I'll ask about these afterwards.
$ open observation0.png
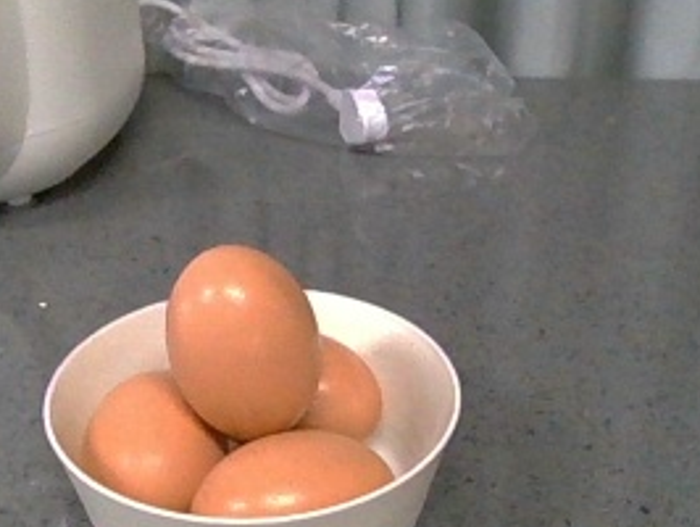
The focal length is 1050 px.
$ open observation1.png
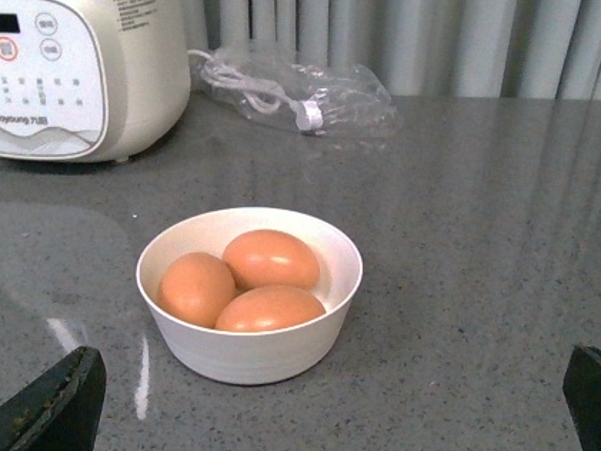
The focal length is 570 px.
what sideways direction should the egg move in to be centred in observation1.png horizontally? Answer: right
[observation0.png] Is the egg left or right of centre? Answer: left
